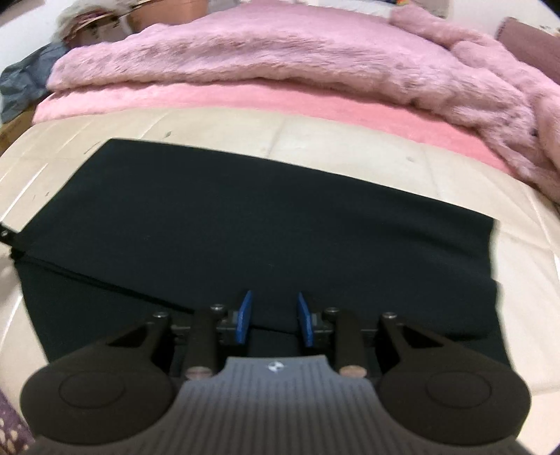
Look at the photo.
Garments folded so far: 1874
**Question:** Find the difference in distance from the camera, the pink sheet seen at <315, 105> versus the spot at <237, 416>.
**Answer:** 0.318m behind.

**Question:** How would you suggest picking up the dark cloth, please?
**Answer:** Pinch an edge and lift gently.

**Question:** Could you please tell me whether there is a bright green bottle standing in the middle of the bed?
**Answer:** No, there is no bright green bottle there.

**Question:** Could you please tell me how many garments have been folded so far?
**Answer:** 1874 garments

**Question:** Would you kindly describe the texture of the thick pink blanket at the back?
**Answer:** It looks soft, fluffy and plush.

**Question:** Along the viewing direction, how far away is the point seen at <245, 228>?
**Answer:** Somewhere near 0.181m.

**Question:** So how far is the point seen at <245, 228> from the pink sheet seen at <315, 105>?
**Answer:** About 0.273m, straight-line.

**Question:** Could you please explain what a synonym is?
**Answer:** A synonym is a word that means the same or nearly the same as another word.

